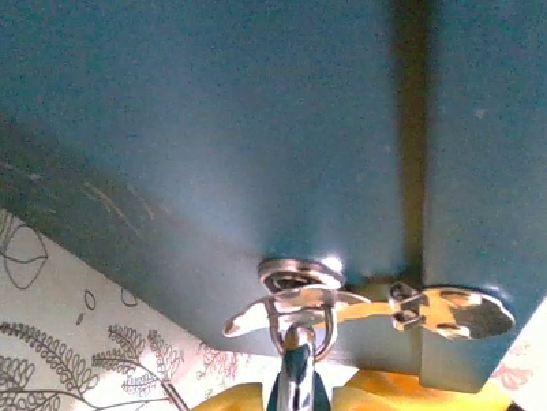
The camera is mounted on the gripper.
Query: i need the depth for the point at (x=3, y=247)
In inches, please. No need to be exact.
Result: Its depth is about 3 inches.
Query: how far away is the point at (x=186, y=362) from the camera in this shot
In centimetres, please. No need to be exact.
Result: Roughly 14 centimetres from the viewpoint.
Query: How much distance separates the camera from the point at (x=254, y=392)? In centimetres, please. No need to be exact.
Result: The depth is 9 centimetres.
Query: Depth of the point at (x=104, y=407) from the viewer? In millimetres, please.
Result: It's about 103 millimetres away.
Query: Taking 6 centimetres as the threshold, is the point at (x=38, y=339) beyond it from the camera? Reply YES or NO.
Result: YES.
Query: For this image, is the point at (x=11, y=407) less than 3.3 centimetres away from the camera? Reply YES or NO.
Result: NO.
